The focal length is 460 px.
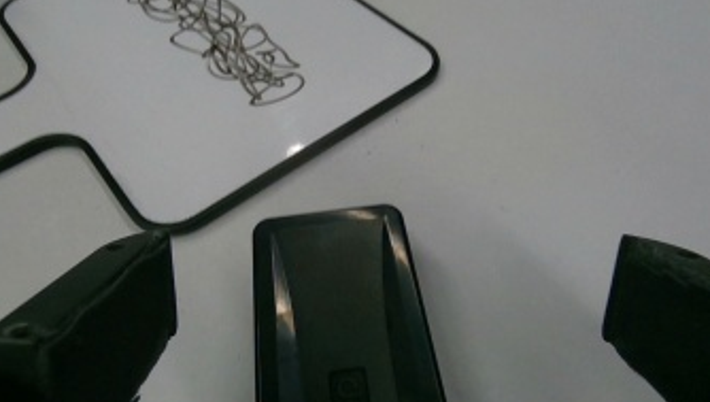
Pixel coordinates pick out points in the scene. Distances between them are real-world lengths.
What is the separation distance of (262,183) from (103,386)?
0.127 m

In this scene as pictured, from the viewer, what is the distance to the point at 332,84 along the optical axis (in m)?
0.219

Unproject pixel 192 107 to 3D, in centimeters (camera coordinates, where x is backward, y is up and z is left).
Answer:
(-21.1, 4.3, 7.5)

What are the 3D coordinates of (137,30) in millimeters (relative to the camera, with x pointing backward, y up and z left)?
(-245, 91, 117)

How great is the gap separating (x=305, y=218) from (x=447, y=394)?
0.233 feet

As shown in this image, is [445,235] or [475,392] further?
[445,235]

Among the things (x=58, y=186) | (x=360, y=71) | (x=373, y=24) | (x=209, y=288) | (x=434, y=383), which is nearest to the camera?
(x=434, y=383)

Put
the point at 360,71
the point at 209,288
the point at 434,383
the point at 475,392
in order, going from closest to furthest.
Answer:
the point at 434,383
the point at 475,392
the point at 209,288
the point at 360,71

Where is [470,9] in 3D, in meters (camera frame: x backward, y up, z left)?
(-0.259, 0.105, -0.064)

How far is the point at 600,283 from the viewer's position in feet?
0.538

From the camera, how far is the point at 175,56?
0.232 metres

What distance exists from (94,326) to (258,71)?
18.1cm

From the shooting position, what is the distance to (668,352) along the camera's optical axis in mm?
77

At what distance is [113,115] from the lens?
209mm

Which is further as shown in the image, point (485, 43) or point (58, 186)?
point (485, 43)

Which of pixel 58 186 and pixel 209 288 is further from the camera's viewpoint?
pixel 58 186

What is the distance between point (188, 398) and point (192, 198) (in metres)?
0.076

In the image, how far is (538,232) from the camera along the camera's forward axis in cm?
17.6

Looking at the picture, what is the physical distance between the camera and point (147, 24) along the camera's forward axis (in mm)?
248

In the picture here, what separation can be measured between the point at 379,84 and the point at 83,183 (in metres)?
0.137

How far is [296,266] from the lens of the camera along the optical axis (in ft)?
0.455

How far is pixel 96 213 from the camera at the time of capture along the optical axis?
182 mm

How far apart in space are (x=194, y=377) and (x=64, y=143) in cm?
12.4
